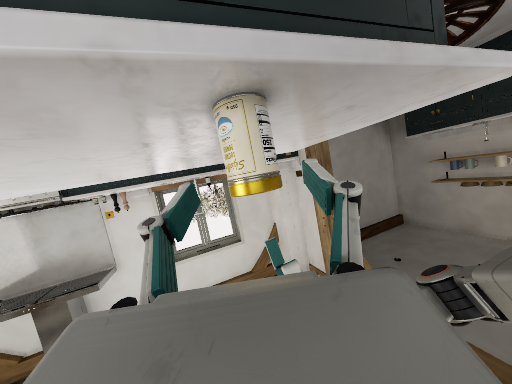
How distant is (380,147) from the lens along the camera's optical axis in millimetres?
3935

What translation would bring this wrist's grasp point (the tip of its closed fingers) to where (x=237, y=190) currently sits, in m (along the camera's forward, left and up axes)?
(0.076, 0.018, -0.002)

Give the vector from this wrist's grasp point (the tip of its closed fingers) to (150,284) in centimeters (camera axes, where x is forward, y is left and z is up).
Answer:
(-9.1, 4.0, -4.5)

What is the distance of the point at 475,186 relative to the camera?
9.779 ft

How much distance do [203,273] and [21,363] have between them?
2.03 meters

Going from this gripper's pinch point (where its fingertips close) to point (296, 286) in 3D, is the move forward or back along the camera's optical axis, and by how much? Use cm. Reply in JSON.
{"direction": "back", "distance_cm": 12.3}

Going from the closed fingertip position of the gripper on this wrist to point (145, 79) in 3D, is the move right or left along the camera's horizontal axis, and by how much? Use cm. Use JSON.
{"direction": "left", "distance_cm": 9.4}

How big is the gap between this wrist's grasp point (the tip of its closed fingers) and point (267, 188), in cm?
7.4

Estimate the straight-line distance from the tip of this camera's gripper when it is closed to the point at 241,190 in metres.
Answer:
0.07

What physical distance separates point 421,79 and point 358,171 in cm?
387.0

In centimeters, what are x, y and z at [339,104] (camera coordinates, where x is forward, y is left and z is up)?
(36.6, -16.6, 17.4)

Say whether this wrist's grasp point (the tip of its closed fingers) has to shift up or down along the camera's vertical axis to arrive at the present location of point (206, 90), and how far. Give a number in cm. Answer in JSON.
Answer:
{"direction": "up", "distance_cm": 11.1}

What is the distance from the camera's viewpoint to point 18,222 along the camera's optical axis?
2018 mm

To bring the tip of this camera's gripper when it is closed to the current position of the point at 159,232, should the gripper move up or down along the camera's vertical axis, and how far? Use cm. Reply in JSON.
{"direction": "down", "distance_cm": 3.0}

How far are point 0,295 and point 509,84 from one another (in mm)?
6154

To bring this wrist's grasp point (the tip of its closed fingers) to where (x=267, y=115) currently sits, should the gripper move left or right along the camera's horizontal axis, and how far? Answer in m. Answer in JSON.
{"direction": "right", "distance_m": 0.022}

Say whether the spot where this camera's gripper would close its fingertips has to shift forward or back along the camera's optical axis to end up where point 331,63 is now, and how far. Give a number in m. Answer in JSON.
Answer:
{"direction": "forward", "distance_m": 0.032}

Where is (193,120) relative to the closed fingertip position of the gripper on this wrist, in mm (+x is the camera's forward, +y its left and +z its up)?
(122, 93, 110)

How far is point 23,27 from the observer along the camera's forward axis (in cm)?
11.6

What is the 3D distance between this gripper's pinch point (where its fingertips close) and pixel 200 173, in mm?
2018
